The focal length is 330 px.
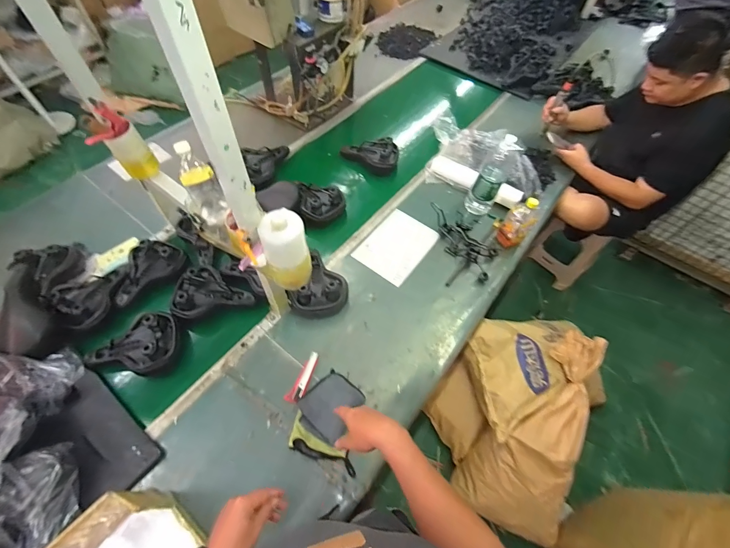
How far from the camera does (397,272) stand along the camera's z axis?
1177mm

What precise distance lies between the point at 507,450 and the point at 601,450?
2.985ft

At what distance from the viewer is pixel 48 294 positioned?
98.1 cm

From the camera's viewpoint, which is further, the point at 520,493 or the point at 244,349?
the point at 520,493

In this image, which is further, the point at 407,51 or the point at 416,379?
the point at 407,51

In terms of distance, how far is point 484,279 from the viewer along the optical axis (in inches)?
46.02

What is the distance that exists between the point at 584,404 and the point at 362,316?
93.8cm

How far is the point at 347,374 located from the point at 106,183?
1291 mm

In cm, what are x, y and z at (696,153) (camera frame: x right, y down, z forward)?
(131.3, -47.6, 132.1)

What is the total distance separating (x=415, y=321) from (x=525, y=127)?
1.37 metres

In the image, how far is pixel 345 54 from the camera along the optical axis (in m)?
1.35

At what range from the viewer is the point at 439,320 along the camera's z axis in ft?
3.53

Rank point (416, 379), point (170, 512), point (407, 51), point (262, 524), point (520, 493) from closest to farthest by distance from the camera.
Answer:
point (262, 524), point (170, 512), point (416, 379), point (520, 493), point (407, 51)

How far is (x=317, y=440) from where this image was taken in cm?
85.0

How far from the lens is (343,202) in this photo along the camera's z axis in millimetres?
1261

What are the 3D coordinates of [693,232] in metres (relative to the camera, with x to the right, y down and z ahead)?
(1.874, -0.233, 1.902)

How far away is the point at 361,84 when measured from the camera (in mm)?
1887

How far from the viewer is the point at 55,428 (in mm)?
854

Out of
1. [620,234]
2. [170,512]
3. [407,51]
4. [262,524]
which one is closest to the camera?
[262,524]

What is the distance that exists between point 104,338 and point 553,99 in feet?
6.46

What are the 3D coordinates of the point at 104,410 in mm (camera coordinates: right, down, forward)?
(-692, 364, 888)

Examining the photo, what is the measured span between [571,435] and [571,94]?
5.304 feet

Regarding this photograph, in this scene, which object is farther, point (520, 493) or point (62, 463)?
point (520, 493)
